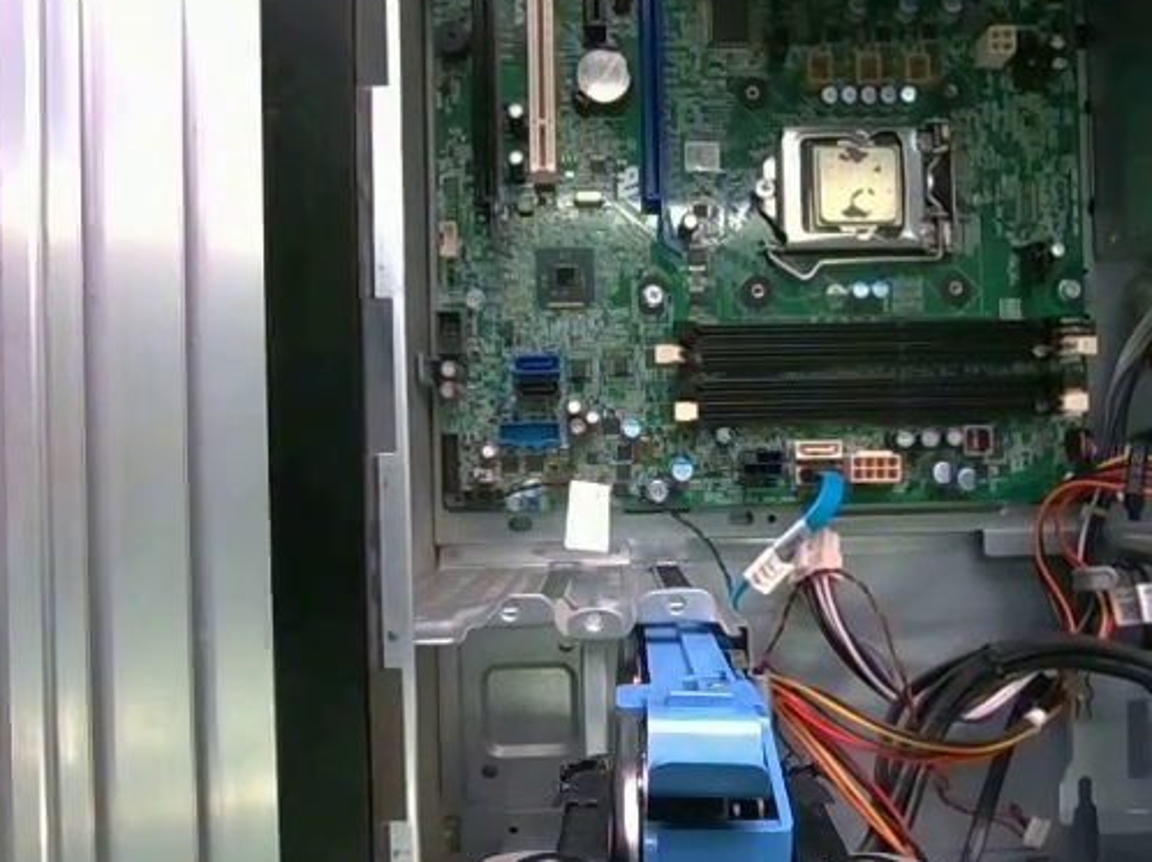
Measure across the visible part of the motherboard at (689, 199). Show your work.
True span ≈ 24.5 cm
Edges: (434, 201), (1080, 197)
Apparent span = √((1080 − 434)² + (201 − 197)²) = 646 px
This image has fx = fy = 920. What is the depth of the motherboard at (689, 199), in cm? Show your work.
Depth = focal length × true span / apparent span = 920 × 24.5 / 646 = 34.9 cm
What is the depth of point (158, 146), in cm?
35.6
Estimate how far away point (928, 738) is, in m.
0.284
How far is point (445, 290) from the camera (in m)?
0.339
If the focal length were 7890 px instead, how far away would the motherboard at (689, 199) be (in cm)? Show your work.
Depth = focal length × true span / apparent span = 7890 × 24.5 / 646 = 299.2 cm
